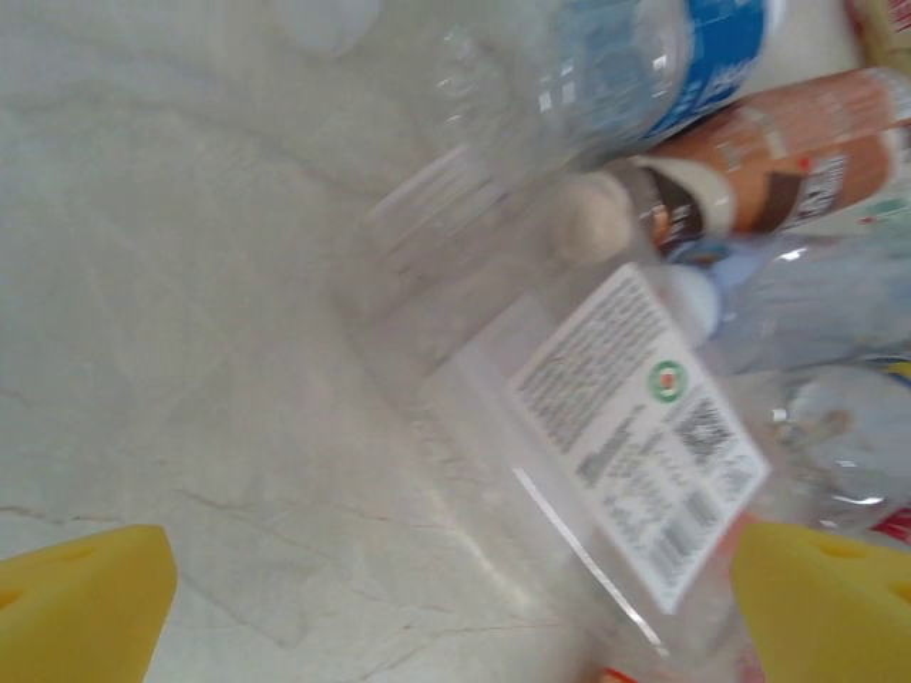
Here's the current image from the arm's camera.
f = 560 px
Sweeping your eyes across from the left edge, would the white printed label at pixel column 618, row 397 be seen after or before the midpoint?
Options: after | before
after
Scanning sideways across the image, starting from which edge, left or right, would the white printed label at pixel column 618, row 397 turn up later?
Options: right | left
left
If the gripper visits the white cap at pixel column 592, row 212 and then comes home, is the homeward part of the trip rightward as seen from the wrist camera?
Options: no | yes
no
A curtain is raised over the photo from its bottom edge. Which of the white cap at pixel column 592, row 212 or the white printed label at pixel column 618, row 397 gets covered first?
Options: the white cap | the white printed label
the white printed label
